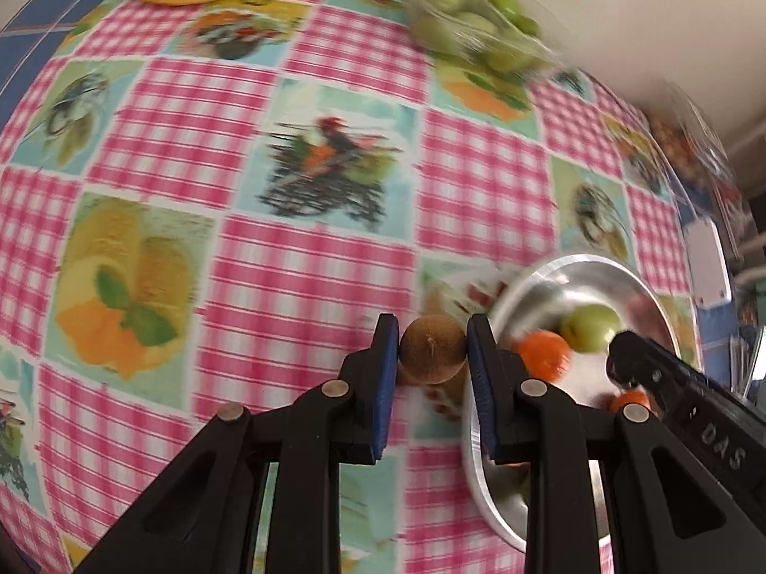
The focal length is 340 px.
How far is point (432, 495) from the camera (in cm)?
16.4
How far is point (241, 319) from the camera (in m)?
0.166
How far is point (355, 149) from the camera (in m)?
0.235
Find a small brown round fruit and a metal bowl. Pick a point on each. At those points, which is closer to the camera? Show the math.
Small brown round fruit: at (432, 345), depth ~ 11.3 cm
Metal bowl: at (547, 292), depth ~ 23.8 cm
Depths: 11.3 < 23.8
Closer: small brown round fruit
